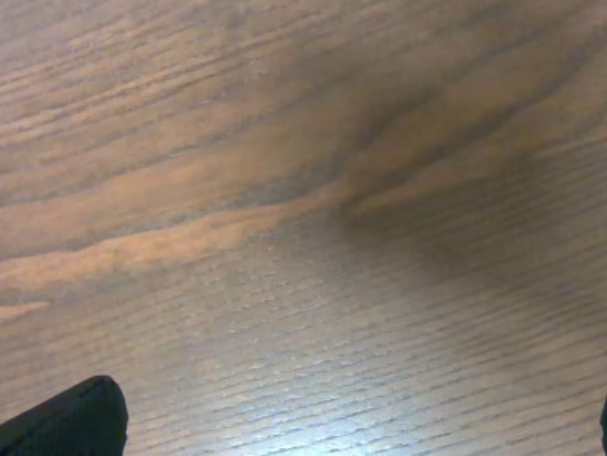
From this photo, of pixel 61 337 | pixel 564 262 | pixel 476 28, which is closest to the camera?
pixel 564 262

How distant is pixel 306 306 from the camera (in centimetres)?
20.2

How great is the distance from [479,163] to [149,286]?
14.6 cm

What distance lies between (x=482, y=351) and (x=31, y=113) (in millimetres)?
225

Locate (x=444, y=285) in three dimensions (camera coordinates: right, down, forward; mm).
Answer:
(55, 22, 190)

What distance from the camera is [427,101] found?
0.20 meters

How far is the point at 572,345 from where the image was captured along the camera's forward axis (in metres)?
0.18

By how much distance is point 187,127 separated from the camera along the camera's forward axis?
225 millimetres

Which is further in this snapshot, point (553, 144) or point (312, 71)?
point (312, 71)

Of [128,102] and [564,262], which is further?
[128,102]

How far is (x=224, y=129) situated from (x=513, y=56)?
0.12m

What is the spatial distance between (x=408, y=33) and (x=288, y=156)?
0.239ft

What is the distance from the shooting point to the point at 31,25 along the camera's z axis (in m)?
0.25

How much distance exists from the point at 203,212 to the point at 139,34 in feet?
0.29

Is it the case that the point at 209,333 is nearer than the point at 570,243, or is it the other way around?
the point at 570,243

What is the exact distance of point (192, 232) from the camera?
0.22 m

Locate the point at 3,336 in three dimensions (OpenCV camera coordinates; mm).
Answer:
(-129, 47, 230)

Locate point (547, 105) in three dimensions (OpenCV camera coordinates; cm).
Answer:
(9.7, -4.9, 19.0)

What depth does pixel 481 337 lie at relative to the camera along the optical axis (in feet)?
0.60

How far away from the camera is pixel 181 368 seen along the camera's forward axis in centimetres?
21.0

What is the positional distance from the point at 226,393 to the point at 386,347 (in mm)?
67

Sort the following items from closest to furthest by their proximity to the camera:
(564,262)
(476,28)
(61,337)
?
(564,262) < (476,28) < (61,337)

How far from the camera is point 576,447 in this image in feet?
0.56
